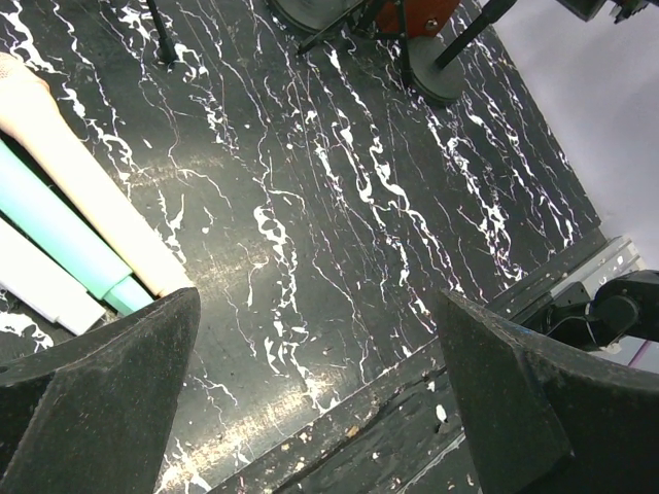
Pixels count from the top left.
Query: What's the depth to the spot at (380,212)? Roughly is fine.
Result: 18 inches
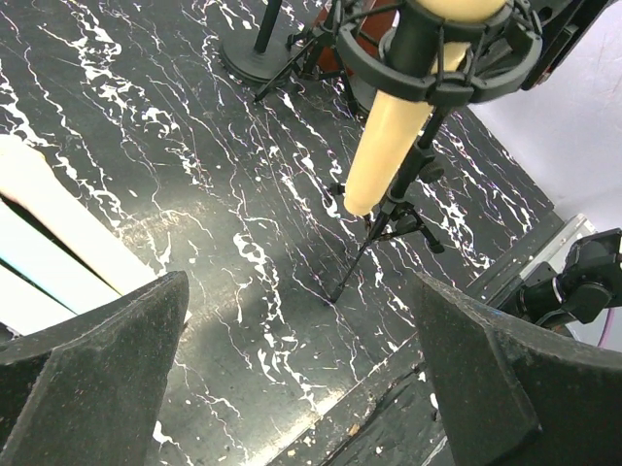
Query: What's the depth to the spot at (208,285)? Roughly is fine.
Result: 15 inches
